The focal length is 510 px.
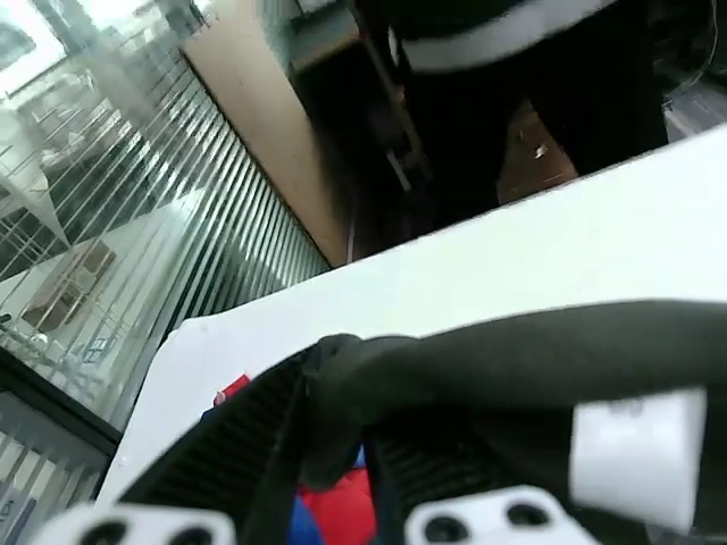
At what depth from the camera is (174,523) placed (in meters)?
0.071

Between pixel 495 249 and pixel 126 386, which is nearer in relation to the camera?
pixel 495 249

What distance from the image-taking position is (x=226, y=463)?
0.288 ft

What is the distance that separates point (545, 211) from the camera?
55.3cm

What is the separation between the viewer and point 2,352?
30.68 inches

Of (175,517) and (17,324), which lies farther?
(17,324)

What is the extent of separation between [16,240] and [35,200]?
0.088 m

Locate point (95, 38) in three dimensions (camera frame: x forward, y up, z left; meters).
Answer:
(1.114, 0.507, 0.580)

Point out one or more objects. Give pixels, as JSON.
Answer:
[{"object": "white sewn-in label", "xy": [635, 455]}, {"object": "dark shirt", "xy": [511, 353]}]

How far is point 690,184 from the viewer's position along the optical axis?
49.1cm

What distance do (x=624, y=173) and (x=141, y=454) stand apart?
2.016 feet

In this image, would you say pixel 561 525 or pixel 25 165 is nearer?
pixel 561 525

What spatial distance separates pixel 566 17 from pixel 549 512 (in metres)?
0.901

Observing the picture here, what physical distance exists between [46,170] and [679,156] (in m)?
1.002

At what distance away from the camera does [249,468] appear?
0.087 meters

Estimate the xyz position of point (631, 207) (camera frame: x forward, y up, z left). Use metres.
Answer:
(0.504, 0.063, -0.262)

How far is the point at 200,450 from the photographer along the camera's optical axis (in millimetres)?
90

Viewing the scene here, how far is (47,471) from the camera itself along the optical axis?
815mm
